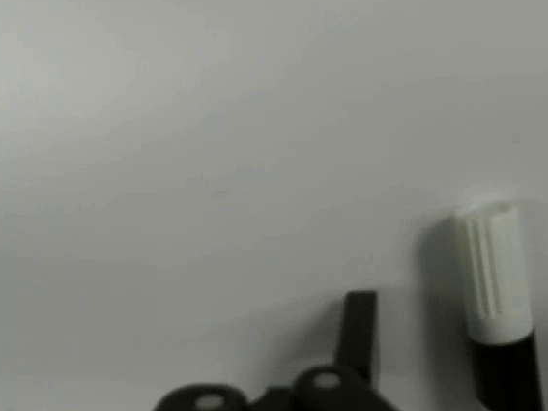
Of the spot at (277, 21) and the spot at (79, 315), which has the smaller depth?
Between the spot at (277, 21) and the spot at (79, 315), the one that comes first in depth is the spot at (277, 21).
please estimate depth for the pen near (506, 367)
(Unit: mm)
The camera is separated from the pen near (506, 367) by 149 mm.
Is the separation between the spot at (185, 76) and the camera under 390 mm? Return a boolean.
true
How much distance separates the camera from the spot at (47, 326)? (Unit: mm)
The distance between the lens and the spot at (47, 326) is 182 mm.
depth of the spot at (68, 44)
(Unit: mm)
From where the picture was taken, the spot at (68, 44) is about 162 mm away.
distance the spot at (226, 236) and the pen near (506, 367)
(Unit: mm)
The segment joining the spot at (226, 236) and the pen near (506, 367) has a length of 70 mm.
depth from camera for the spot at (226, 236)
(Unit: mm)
The spot at (226, 236) is at a depth of 167 mm.
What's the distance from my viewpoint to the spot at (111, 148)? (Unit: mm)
The spot at (111, 148) appears at a camera distance of 167 mm.
